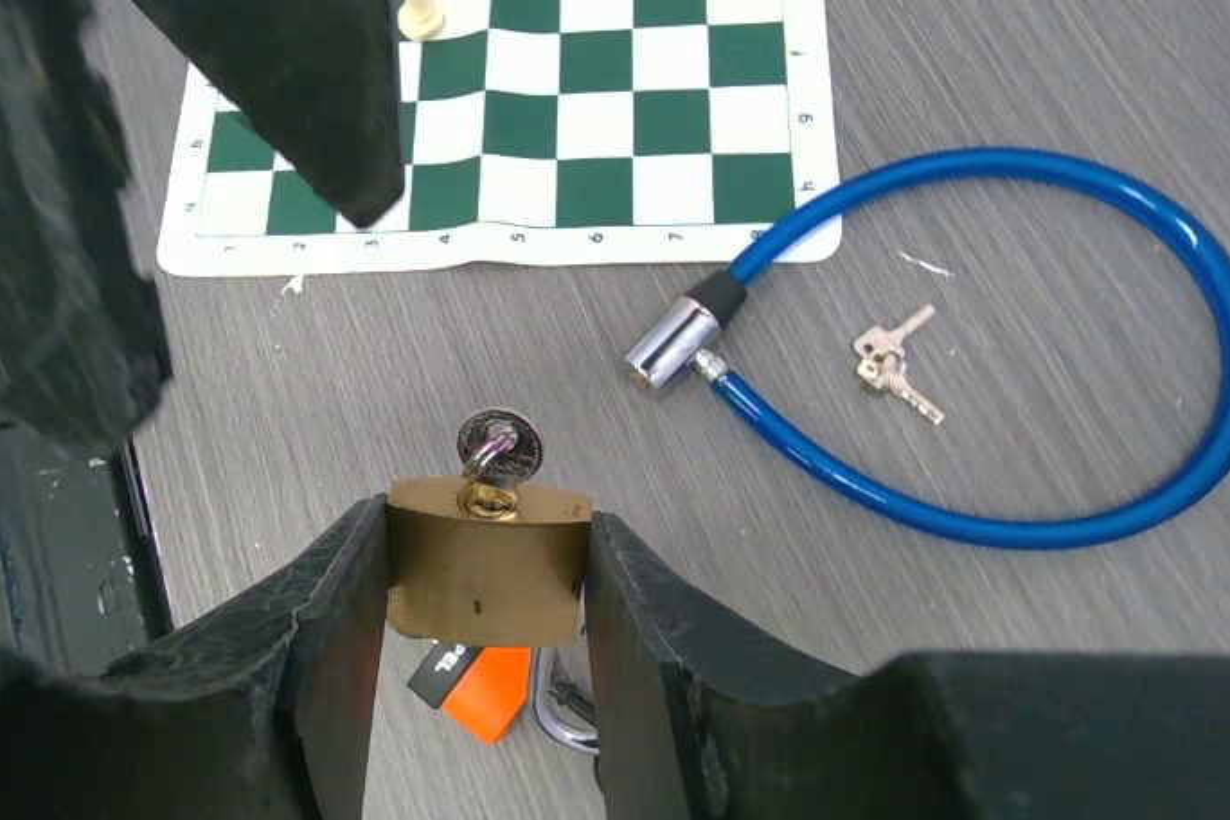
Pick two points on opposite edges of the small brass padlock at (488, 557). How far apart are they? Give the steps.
Real size ~ 4.3 cm
Opposite edges: (486, 645), (492, 411)
Size in pixels = sqrt((492 - 486)**2 + (645 - 411)**2) = 234 px
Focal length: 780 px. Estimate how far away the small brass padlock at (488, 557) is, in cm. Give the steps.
Distance from the camera = focal length * real size / size in pixels = 780 * 4.3 / 234 = 14.3 cm
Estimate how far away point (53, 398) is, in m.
0.07
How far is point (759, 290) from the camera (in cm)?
35.4
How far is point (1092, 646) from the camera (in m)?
0.30
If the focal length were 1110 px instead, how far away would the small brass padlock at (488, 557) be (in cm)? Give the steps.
Distance from the camera = focal length * real size / size in pixels = 1110 * 4.3 / 234 = 20.4 cm
